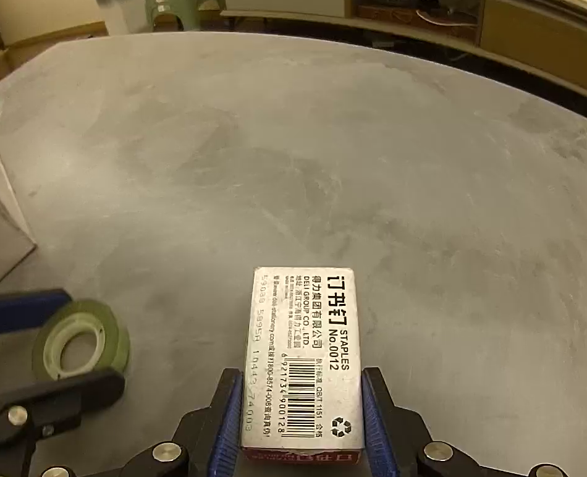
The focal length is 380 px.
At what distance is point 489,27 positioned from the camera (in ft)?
3.175

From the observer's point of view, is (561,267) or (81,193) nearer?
(561,267)

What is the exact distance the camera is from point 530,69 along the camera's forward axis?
976 millimetres

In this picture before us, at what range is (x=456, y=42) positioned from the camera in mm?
1087

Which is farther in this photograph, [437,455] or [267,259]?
[267,259]

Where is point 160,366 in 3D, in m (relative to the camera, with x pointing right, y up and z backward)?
(-0.055, -0.051, -0.143)

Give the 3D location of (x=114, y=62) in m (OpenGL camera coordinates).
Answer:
(-0.227, 0.232, -0.415)

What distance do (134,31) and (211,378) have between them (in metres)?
2.502

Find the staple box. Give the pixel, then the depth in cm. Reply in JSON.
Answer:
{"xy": [303, 359], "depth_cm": 11.5}

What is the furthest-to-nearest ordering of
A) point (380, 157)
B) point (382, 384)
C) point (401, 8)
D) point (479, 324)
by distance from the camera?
point (401, 8) > point (380, 157) > point (479, 324) > point (382, 384)

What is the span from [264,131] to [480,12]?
1.147 meters

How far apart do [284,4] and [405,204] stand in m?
1.509

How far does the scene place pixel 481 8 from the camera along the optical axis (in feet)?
3.097

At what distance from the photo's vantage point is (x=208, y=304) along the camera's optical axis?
161 mm

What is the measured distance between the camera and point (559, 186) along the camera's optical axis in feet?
0.630

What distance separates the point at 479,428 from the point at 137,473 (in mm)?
114

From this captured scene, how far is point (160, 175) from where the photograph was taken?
22.9 centimetres

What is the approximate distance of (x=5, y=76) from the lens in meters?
2.458
